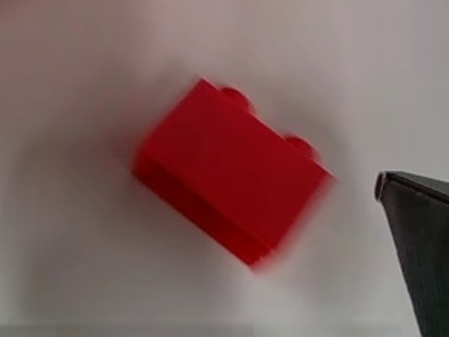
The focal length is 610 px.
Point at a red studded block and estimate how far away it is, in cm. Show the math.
Position in the image: (242, 179)
Edges: (165, 117), (299, 221)
Size in the image = √((299 - 165)² + (221 - 117)²) = 170 px
Real size ≈ 2.9 cm
Depth = focal length · real size / size in the image = 610 · 2.9 / 170 = 10.4 cm
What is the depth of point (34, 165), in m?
0.12
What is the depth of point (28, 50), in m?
0.13
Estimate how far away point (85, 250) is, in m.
0.11
